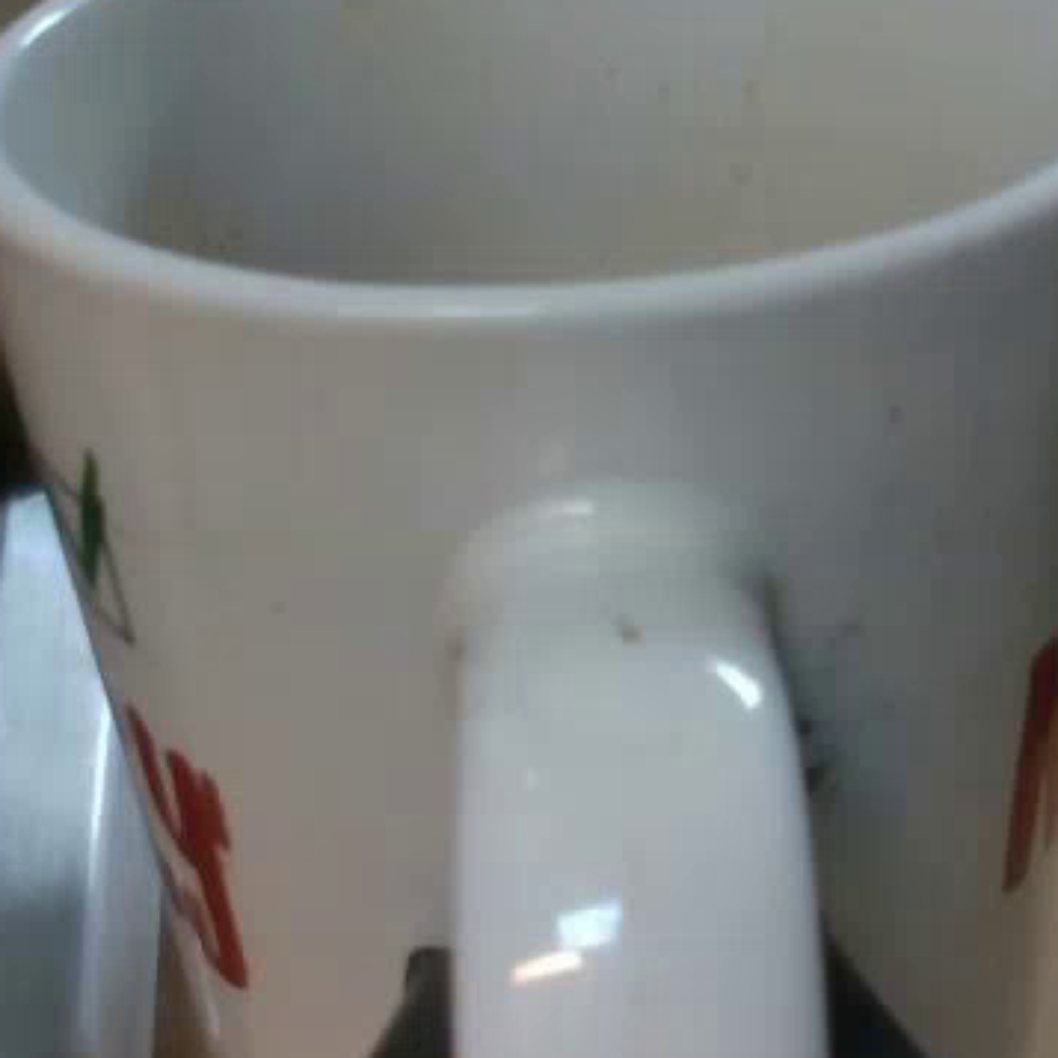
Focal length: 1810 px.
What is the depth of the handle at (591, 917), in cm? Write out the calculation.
Physical size ~ 1.8 cm
Edge pixels: (451, 917), (816, 917)
Size in pixels = 816 - 451 = 365 px
Distance = focal length * physical size / size in pixels = 1810 * 1.8 / 365 = 8.9 cm
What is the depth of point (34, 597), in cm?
29.1
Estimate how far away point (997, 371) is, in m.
0.117
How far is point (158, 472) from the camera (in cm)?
11.4
